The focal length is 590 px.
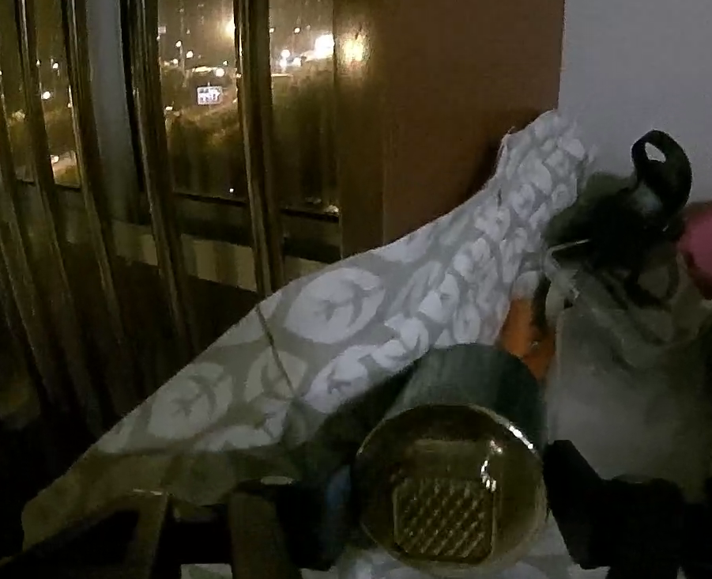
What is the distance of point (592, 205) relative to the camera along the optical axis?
0.24m

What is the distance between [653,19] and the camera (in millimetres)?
209

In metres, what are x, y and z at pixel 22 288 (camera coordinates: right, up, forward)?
(-0.530, 0.008, 0.811)

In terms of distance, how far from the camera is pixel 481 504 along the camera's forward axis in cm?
11.6

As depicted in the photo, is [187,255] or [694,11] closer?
[694,11]

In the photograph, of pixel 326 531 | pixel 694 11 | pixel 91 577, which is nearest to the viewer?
pixel 91 577

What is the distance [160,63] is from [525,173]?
0.41 m

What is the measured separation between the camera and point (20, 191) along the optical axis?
28.17 inches

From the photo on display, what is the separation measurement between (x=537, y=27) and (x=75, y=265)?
65.5 centimetres

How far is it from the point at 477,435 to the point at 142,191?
0.53 metres

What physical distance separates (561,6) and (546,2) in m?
0.02

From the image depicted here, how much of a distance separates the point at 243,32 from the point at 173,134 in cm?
13.5

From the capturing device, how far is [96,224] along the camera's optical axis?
623 mm

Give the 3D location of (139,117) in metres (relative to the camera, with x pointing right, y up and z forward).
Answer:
(-0.216, 0.167, 0.528)

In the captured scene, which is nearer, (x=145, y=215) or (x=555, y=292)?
(x=555, y=292)

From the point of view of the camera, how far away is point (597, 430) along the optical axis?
0.16 metres

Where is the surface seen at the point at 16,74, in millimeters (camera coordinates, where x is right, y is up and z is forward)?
(-445, 272, 620)

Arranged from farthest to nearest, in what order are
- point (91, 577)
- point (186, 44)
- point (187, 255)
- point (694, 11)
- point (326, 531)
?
point (187, 255) > point (186, 44) > point (694, 11) > point (326, 531) > point (91, 577)

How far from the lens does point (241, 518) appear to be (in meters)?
0.09

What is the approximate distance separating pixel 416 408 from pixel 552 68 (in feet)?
0.58

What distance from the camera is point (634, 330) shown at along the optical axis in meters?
0.18

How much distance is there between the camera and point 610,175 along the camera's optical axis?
0.813 ft
